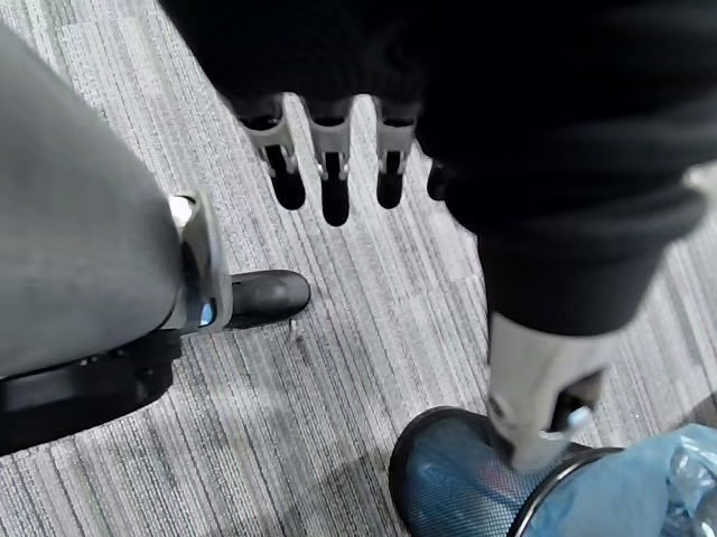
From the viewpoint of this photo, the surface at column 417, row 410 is 47.0cm away.
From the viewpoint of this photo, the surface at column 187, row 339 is 39.8cm away.
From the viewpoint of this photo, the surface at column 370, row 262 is 48.5cm away.
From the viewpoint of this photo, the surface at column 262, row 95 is 7.1cm away.
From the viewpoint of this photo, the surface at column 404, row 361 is 47.5cm away.
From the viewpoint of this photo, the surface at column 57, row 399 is 7.8cm away.
